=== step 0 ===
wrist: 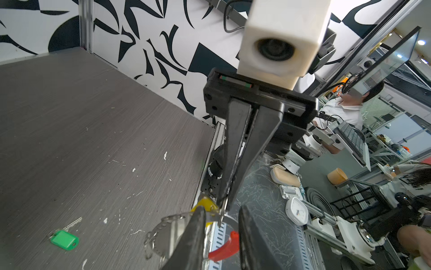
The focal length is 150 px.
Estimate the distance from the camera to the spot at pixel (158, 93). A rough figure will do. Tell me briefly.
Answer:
About 83 centimetres from the camera.
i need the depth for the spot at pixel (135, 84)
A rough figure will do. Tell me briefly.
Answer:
Maybe 71 centimetres.
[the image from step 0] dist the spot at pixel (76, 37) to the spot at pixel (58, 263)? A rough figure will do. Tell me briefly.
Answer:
81 centimetres
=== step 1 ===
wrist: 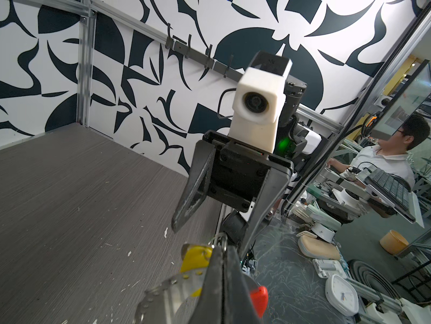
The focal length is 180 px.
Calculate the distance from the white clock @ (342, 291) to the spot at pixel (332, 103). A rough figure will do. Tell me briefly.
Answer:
roughly 61 centimetres
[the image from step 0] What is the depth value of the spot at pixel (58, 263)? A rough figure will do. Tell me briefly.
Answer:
29 centimetres, roughly.
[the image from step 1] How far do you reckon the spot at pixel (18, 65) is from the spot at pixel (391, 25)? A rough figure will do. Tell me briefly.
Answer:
115 centimetres or so.
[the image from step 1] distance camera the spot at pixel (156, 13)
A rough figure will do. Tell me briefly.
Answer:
It's roughly 63 centimetres from the lens.
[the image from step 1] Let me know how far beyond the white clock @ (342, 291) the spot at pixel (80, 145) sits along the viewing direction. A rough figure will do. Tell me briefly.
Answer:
12 centimetres.
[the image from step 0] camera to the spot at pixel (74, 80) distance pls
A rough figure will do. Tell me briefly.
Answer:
56 centimetres or so.
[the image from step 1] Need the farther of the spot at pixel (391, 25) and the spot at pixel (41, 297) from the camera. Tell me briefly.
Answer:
That would be the spot at pixel (391, 25).
